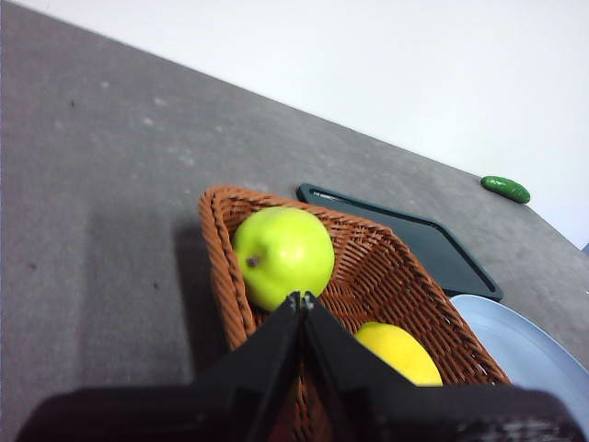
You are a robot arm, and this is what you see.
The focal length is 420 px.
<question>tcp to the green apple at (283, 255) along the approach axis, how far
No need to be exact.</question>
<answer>122 mm</answer>
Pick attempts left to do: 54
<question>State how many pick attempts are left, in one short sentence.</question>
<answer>There are 54 pick attempts left.</answer>
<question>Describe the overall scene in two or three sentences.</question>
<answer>A brown woven basket holding a green apple-like fruit and a yellow fruit sits on a grey surface, with dark gripper fingers in front of it. Behind and beside it are a dark green tray, a light blue rounded dish and a green cucumber-like item. A pale background shows beyond the edge of the surface.</answer>
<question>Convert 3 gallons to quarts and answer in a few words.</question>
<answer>12 quarts</answer>
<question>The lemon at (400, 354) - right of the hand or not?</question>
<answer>yes</answer>
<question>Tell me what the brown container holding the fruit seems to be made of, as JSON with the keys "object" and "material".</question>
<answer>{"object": "brown container", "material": "woven wicker or a wicker-like material"}</answer>
